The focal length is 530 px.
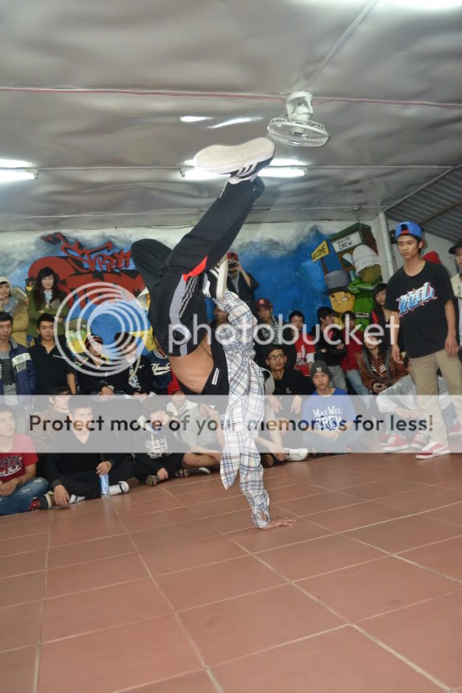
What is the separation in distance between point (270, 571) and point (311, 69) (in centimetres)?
352

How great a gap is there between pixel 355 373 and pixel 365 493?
3060 millimetres

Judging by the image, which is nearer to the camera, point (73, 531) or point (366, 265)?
point (73, 531)

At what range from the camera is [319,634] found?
1.67 metres

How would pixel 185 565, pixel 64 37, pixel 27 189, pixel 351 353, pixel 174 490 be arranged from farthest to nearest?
pixel 351 353 > pixel 27 189 > pixel 174 490 > pixel 64 37 > pixel 185 565

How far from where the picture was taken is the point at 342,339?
24.1ft

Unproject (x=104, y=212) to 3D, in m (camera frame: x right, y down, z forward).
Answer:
(-1.61, -1.71, 6.73)

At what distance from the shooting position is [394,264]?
7883 mm

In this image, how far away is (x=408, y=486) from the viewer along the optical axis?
140 inches

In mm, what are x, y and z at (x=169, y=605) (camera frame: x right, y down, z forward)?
(-241, 1009, 2049)

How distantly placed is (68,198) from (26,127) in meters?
1.72

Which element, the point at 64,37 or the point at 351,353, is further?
the point at 351,353

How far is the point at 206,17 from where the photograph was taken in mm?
3301

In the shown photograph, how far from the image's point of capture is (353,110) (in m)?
4.71

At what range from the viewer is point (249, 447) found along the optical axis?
286 cm

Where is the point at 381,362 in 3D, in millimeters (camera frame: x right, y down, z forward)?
(1779, 192, 6215)

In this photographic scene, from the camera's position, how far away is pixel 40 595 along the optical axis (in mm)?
2367

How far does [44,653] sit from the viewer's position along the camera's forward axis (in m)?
1.79

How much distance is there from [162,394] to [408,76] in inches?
159

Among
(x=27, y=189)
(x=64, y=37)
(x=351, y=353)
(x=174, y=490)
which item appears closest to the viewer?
(x=64, y=37)

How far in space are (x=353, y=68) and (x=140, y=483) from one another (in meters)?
4.08

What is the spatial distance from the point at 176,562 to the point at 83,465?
2.40m

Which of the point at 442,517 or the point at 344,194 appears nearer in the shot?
the point at 442,517
